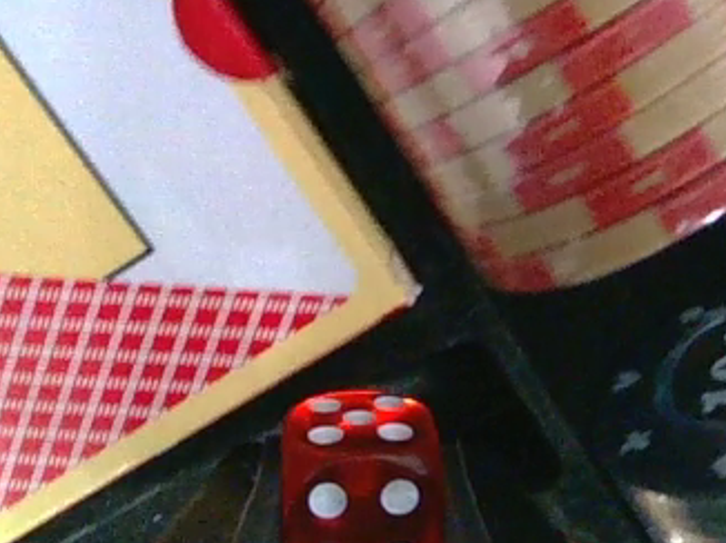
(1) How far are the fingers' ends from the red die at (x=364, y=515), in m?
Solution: I'd put it at 0.011 m.
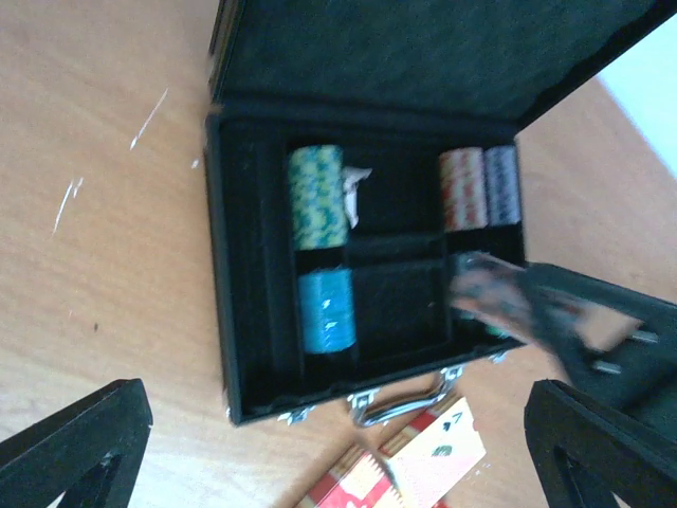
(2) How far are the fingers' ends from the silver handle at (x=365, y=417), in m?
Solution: I'd put it at 0.266 m.
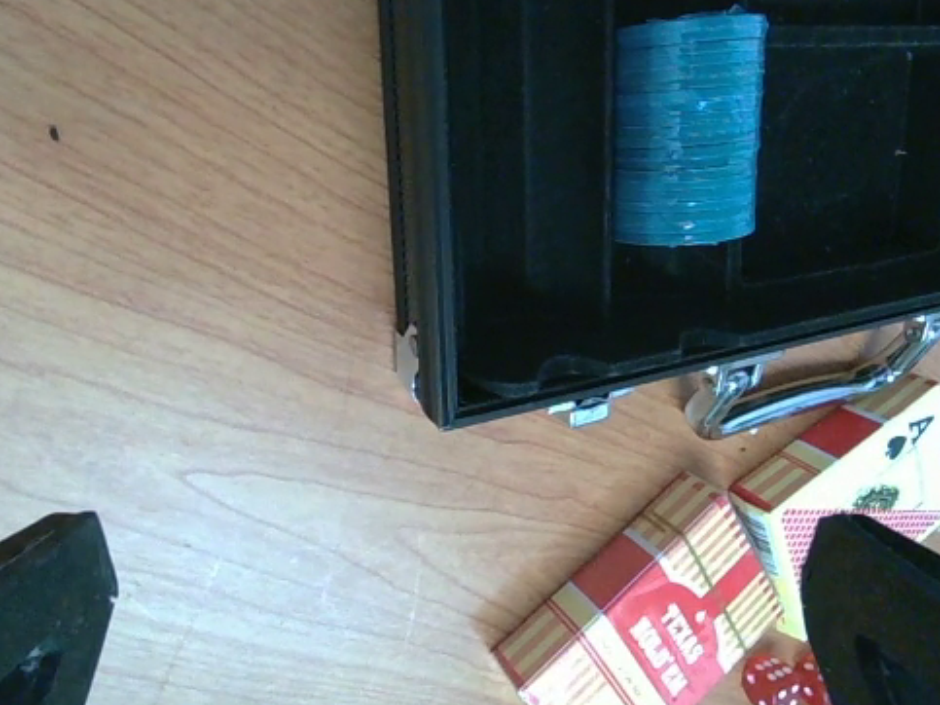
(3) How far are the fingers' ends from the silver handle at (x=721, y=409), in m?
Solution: I'd put it at 0.161 m.
